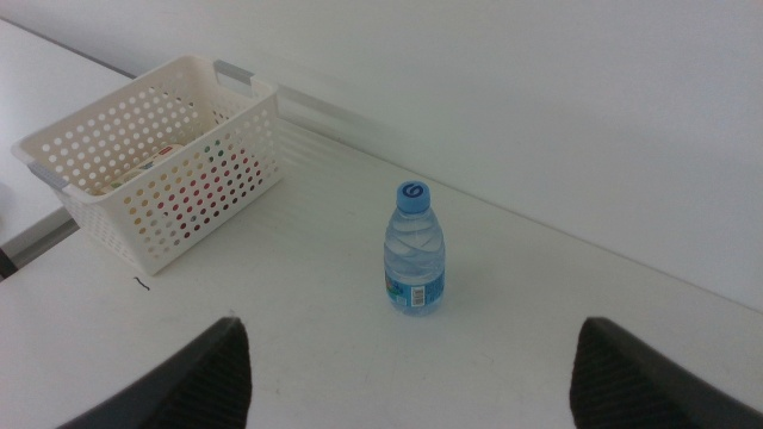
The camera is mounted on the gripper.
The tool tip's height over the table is 39 centimeters.
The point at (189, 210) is 6 centimeters above the table.
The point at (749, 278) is 4 centimeters above the table.
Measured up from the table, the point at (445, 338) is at 0 centimeters.
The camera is 49 centimeters above the table.
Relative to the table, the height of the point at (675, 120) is 19 centimeters.
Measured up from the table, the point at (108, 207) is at 14 centimeters.
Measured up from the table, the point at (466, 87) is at 16 centimeters.
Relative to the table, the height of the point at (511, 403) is 0 centimeters.
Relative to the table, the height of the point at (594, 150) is 13 centimeters.
